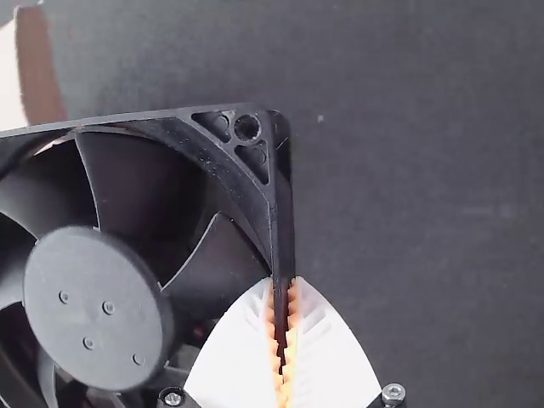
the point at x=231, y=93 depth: 36.4 cm
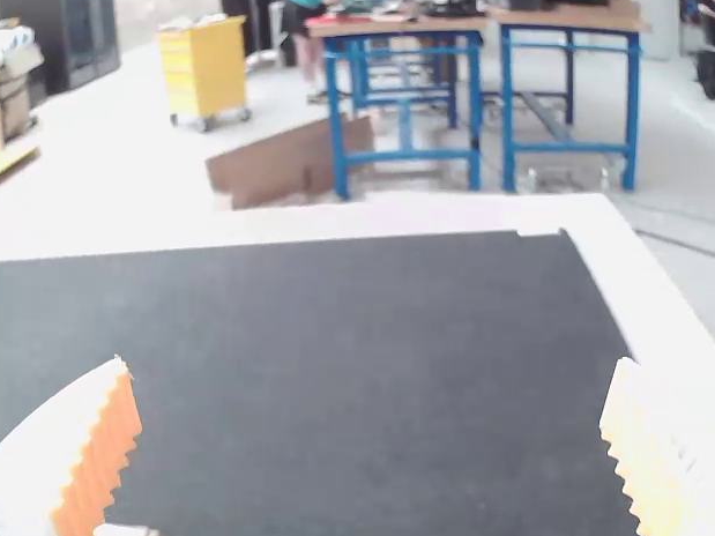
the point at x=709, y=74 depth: 536.4 cm
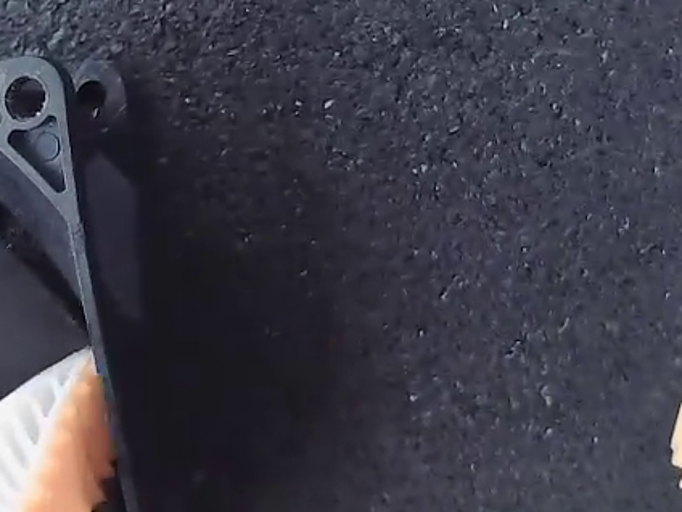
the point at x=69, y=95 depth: 9.1 cm
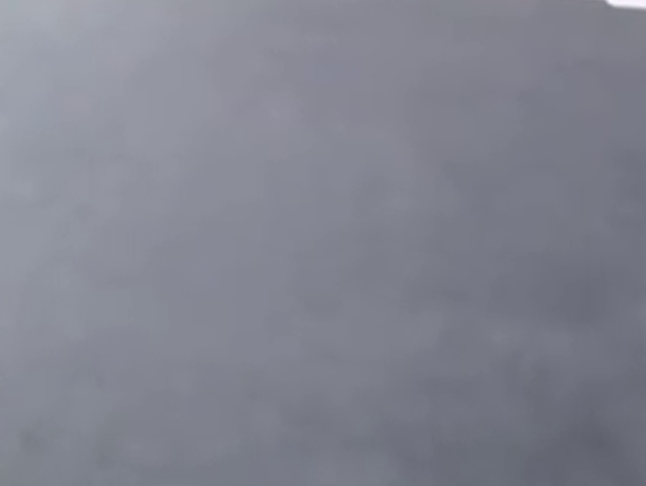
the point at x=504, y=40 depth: 84.8 cm
